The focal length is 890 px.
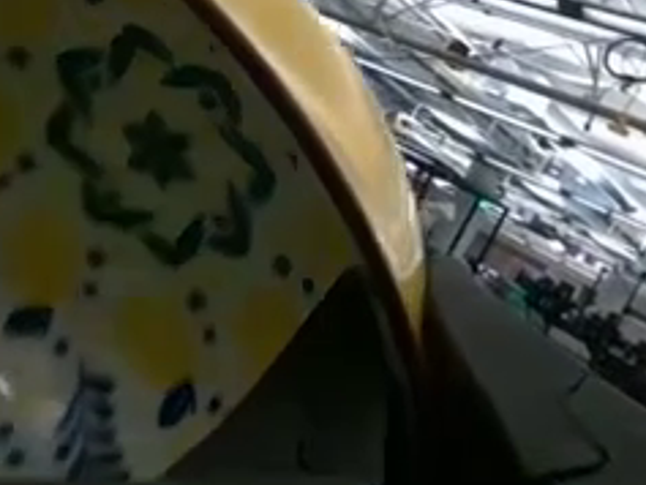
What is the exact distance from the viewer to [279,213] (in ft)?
0.440

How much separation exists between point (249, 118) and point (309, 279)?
26 mm

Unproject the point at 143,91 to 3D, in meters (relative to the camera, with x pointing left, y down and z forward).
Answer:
(0.029, -0.024, 0.136)

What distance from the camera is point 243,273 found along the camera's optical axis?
142 mm

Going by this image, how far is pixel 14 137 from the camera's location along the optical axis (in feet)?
0.478

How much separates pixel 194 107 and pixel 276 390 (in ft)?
0.235

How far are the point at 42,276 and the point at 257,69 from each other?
8.7cm

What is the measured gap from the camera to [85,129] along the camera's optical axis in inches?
5.62

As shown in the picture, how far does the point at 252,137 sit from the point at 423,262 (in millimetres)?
45

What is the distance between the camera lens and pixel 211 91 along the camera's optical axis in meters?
0.131

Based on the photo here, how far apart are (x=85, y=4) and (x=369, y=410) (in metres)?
0.085

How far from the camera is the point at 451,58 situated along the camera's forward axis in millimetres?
5004

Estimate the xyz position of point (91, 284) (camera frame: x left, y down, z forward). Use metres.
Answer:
(0.040, 0.007, 0.153)

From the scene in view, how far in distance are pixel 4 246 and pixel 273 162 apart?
55 mm

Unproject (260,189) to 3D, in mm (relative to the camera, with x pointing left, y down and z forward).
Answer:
(10, -8, 135)

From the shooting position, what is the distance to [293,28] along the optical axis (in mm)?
92

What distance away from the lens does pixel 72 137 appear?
0.473 ft

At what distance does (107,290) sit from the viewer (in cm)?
15.2
